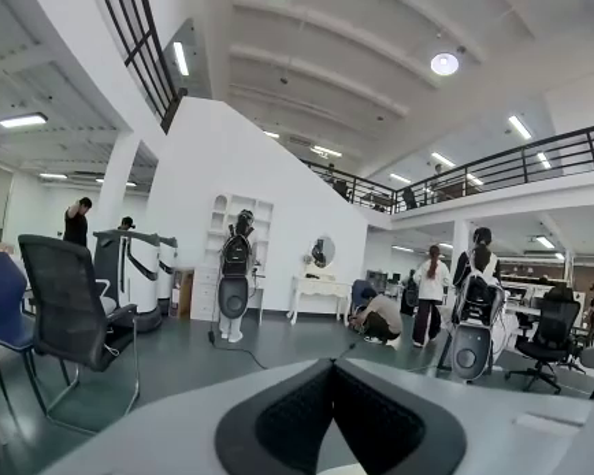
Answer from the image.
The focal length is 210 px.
How far does the camera sit from the spot at pixel x=167, y=151? A rough figure will do. 11 ft
The spot at pixel x=200, y=147 to the spot at pixel x=333, y=305, how far? A rough figure will do. 12 ft
I want to know how far the spot at pixel x=386, y=155 is from the camera. A rough figure will do. 23 ft
Which is the far one, the spot at pixel x=333, y=305 or the spot at pixel x=487, y=344? The spot at pixel x=333, y=305
